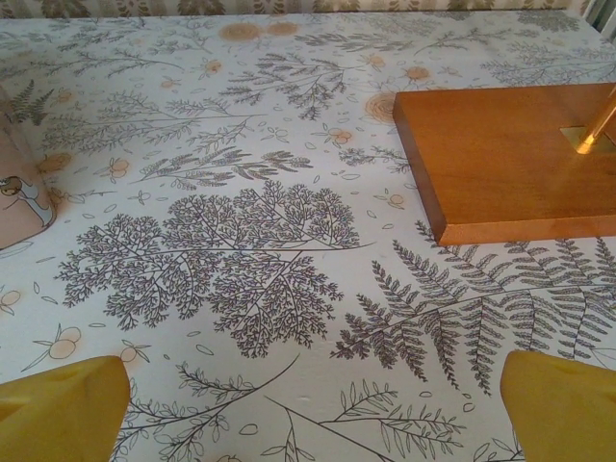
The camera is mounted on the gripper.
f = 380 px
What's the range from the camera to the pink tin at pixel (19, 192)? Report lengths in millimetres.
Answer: 188 millimeters.
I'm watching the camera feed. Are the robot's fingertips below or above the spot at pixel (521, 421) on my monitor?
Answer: Above.
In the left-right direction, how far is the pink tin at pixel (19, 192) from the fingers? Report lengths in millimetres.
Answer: 147 millimeters left.
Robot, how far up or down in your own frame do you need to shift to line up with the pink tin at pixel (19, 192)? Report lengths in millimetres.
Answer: 10 millimeters up.
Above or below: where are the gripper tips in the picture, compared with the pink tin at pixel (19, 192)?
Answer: Below.
